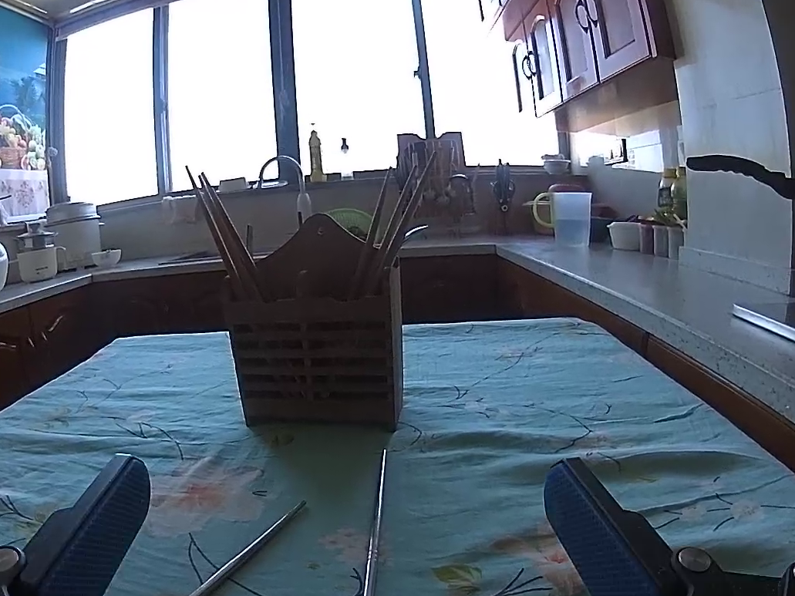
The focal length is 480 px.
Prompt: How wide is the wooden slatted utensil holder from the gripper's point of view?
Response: roughly 15.0 cm

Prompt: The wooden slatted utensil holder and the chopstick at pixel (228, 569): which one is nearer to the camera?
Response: The chopstick sits closer.

